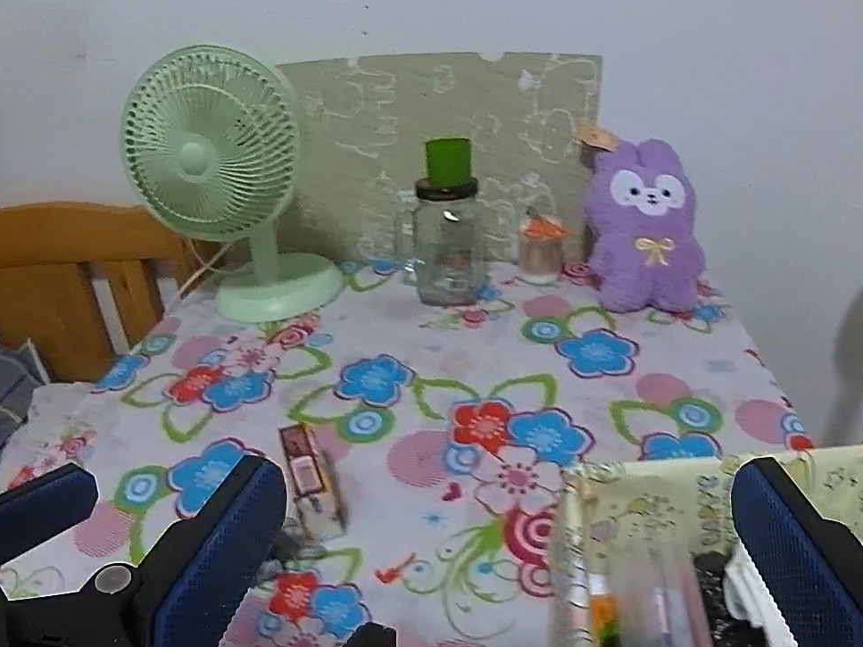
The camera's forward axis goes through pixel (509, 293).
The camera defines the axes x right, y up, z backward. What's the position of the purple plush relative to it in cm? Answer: (15.5, 5.6, -59.5)
